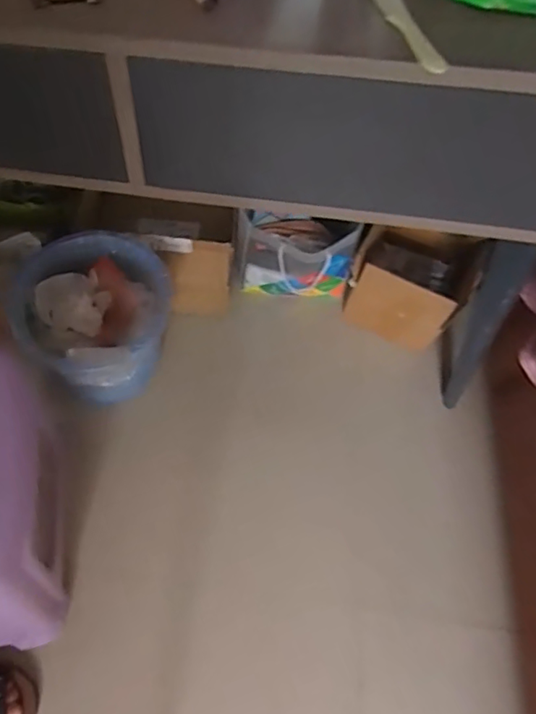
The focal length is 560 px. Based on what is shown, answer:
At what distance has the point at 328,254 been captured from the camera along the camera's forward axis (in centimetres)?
107.4

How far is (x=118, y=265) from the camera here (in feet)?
3.27

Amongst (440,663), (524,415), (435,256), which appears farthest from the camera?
(435,256)

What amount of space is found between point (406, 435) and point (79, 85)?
2.728ft

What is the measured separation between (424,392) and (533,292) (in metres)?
0.31

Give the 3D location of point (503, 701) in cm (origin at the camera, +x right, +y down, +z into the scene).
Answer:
(35.0, 52.2, 94.1)

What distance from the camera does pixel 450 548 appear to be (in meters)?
1.02

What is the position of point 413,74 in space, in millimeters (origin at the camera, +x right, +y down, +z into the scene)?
(114, -230, 464)

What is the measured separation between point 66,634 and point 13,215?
80.2 cm

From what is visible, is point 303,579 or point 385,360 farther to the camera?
point 385,360

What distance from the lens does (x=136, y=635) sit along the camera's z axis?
0.97 m

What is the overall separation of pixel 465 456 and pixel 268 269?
0.52 m

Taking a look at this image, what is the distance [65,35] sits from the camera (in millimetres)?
451

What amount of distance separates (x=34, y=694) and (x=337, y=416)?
27.40 inches

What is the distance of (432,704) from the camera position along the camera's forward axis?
95.1 centimetres

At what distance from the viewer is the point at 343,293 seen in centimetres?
119.0

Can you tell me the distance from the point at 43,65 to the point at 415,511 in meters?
0.91

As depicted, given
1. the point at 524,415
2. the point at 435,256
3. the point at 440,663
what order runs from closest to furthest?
the point at 440,663 → the point at 524,415 → the point at 435,256

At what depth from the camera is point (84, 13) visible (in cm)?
46.0

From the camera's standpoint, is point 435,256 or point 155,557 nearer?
point 155,557

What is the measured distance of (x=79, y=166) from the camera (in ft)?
2.08

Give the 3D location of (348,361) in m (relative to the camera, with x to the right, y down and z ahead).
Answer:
(0.149, 0.006, 1.131)

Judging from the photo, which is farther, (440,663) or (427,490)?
(427,490)
